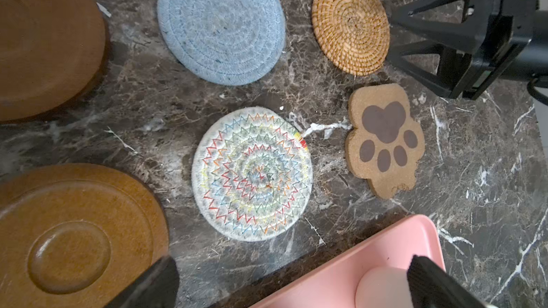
fingertips to the blue-grey crochet coaster located at [221, 19]: 187mm.
the brown disc located at [33, 25] from fingertips, gripper axes: Left 164mm / up 81mm / forward 99mm.
TCP to the brown paw-shaped coaster located at [386, 138] along tool axis: 176mm.
the brown paw-shaped coaster located at [386, 138] side-to-side offset: Right 106mm.
